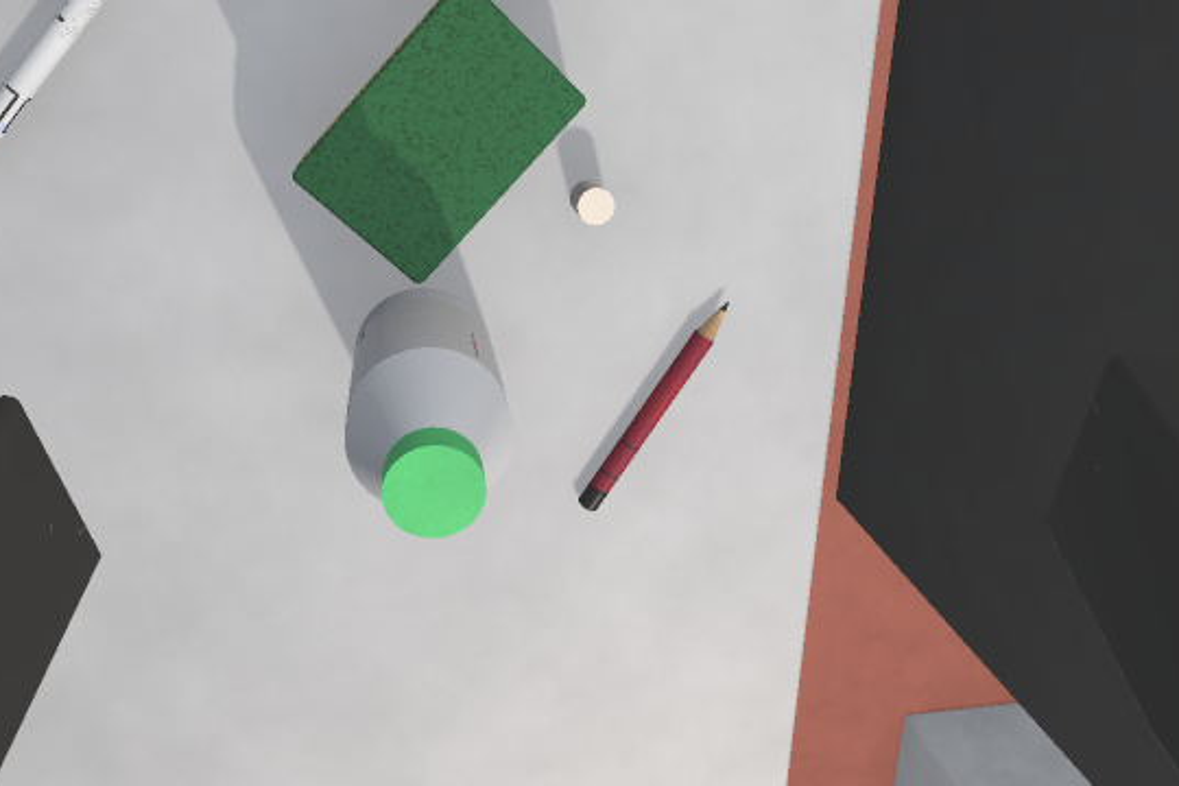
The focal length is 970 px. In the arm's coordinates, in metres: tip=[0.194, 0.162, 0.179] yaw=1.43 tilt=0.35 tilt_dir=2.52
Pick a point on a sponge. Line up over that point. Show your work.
Sponge: pixel (439, 134)
Where the gripper would land: (448, 145)
Offset right in the image ≈ -0.003 m
Offset up in the image ≈ 0.004 m
Image right, in the arm's axes = (cos(yaw), sin(yaw)) = (cos(1.43), sin(1.43)) = (0.140, 0.990)
Image up, in the arm's axes = (-sin(yaw), cos(yaw)) = (-0.990, 0.140)
Move = offset right × image right + offset up × image up = -0.003 × (0.140, 0.990) + 0.004 × (-0.990, 0.140) = (-0.004, -0.002) m
Target = tip + move = (0.194, 0.162) + (-0.004, -0.002) = (0.190, 0.160) m
Length of the move = √((-0.004)² + (-0.002)²) = 0.004 m
Lined up already (within 0.02 m)? 0.004 < 0.02, so yes
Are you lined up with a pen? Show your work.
Pen: pixel (651, 411)
Where the gripper would land: (448, 145)
Offset right in the image ≈ 0.075 m
Offset up in the image ≈ -0.119 m
Image right, in the arm's axes = (cos(yaw), sin(yaw)) = (cos(1.43), sin(1.43)) = (0.140, 0.990)
Image up, in the arm's axes = (-sin(yaw), cos(yaw)) = (-0.990, 0.140)
Move = offset right × image right + offset up × image up = 0.075 × (0.140, 0.990) + (-0.119) × (-0.990, 0.140) = (0.128, 0.058) m
Target = tip + move = (0.194, 0.162) + (0.128, 0.058) = (0.322, 0.220) m
Length of the move = √(0.128² + 0.058²) = 0.141 m
Lined up (within 0.02 m)? 0.141 ≥ 0.02, so no
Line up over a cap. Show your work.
Cap: pixel (592, 201)
Where the gripper would land: (448, 145)
Offset right in the image ≈ 0.052 m
Offset up in the image ≈ -0.026 m
Image right, in the arm's axes = (cos(yaw), sin(yaw)) = (cos(1.43), sin(1.43)) = (0.140, 0.990)
Image up, in the arm's axes = (-sin(yaw), cos(yaw)) = (-0.990, 0.140)
Move = offset right × image right + offset up × image up = 0.052 × (0.140, 0.990) + (-0.026) × (-0.990, 0.140) = (0.033, 0.048) m
Target = tip + move = (0.194, 0.162) + (0.033, 0.048) = (0.227, 0.210) m
Length of the move = √(0.033² + 0.048²) = 0.058 m
Lined up already (within 0.02 m)? 0.058 ≥ 0.02, so no
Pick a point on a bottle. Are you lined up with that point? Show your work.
Bottle: pixel (426, 411)
Where the gripper would land: (448, 145)
Offset right in the image ≈ -0.016 m
Offset up in the image ≈ -0.069 m
Image right, in the arm's axes = (cos(yaw), sin(yaw)) = (cos(1.43), sin(1.43)) = (0.140, 0.990)
Image up, in the arm's axes = (-sin(yaw), cos(yaw)) = (-0.990, 0.140)
Move = offset right × image right + offset up × image up = -0.016 × (0.140, 0.990) + (-0.069) × (-0.990, 0.140) = (0.066, -0.026) m
Target = tip + move = (0.194, 0.162) + (0.066, -0.026) = (0.260, 0.136) m
Length of the move = √(0.066² + (-0.026)²) = 0.071 m
Lined up (within 0.02 m)? 0.071 ≥ 0.02, so no
